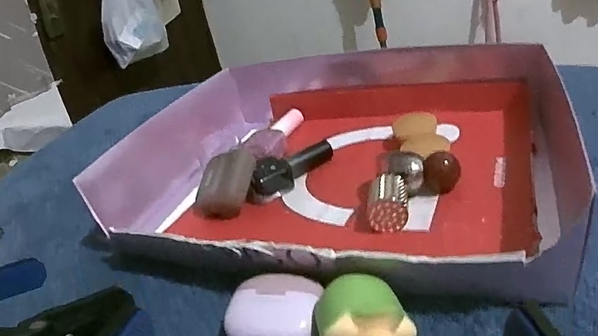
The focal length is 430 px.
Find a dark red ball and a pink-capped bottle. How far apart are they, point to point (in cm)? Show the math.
Dark red ball: pixel (445, 171), depth ≈ 27.4 cm
Pink-capped bottle: pixel (278, 133), depth ≈ 37.9 cm
Gap across the image ≈ 12.7 cm
Depth gap = 37.9 − 27.4 = 10.5 cm
Straight-line distance = √(gap across the image² + depth gap²) = √(12.7² + 10.5²) = 16.5 cm
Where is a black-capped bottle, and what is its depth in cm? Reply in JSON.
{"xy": [292, 168], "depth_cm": 33.5}
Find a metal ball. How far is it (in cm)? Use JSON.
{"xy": [406, 171], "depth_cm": 27.8}
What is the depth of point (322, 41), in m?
1.52
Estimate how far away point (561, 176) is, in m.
0.23
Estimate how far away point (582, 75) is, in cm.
41.0
